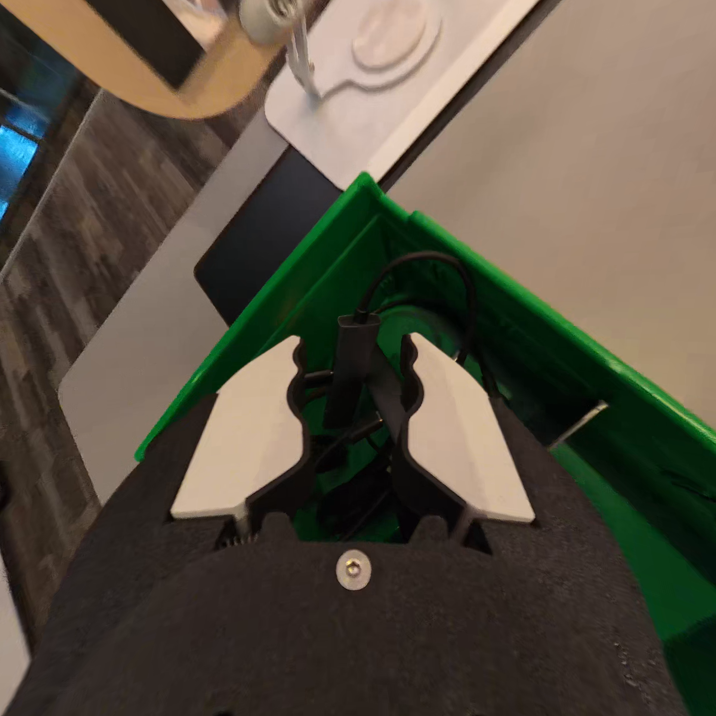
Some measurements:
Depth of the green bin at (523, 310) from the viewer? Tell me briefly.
The depth of the green bin at (523, 310) is 11.9 cm.
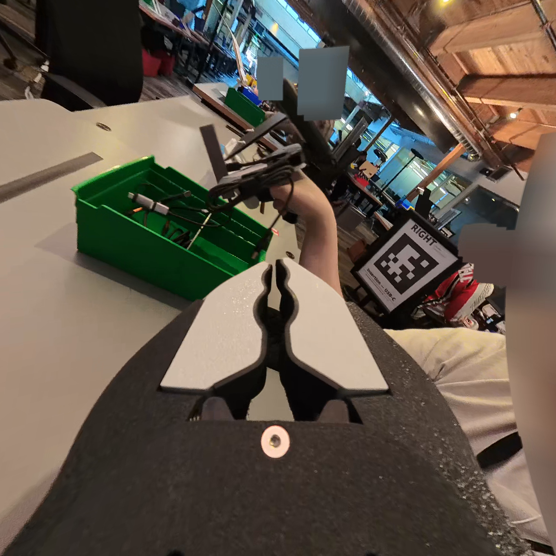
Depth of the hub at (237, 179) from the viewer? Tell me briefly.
The depth of the hub at (237, 179) is 34.7 cm.
